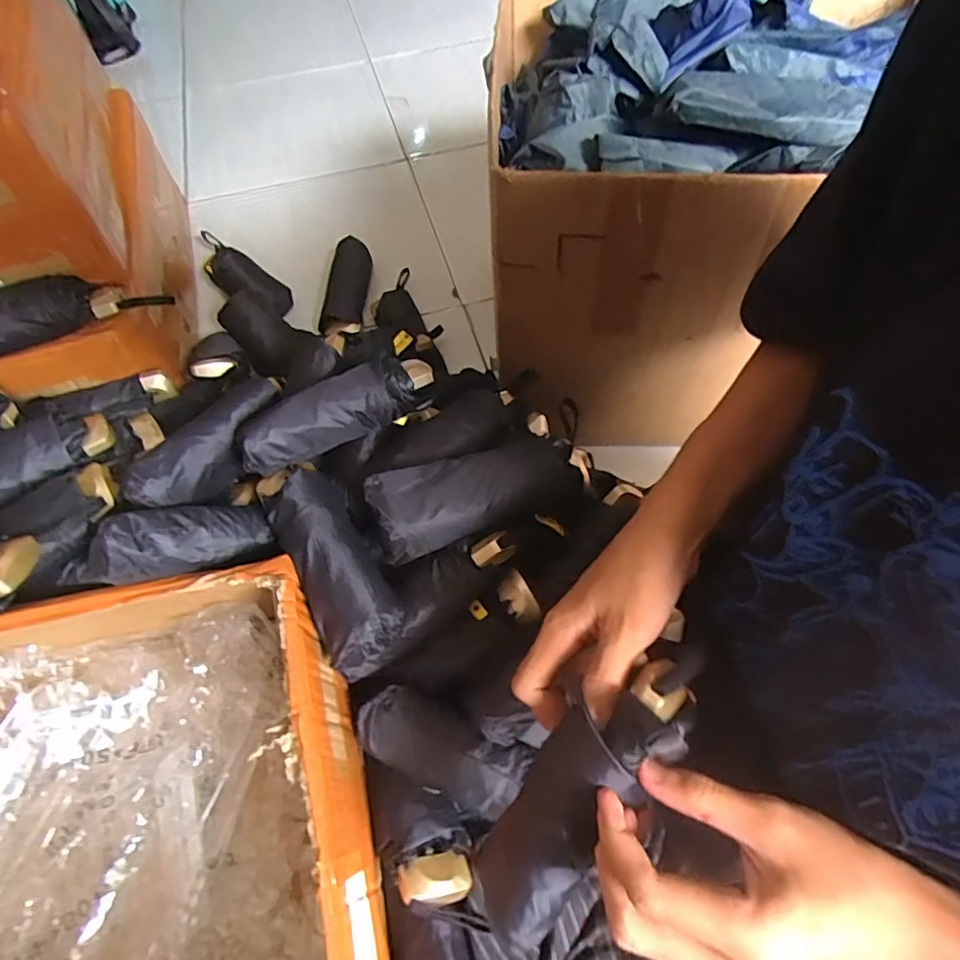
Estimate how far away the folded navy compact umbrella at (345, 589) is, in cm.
45.1
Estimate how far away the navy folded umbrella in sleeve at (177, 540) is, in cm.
43.7
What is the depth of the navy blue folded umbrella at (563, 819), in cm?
28.7
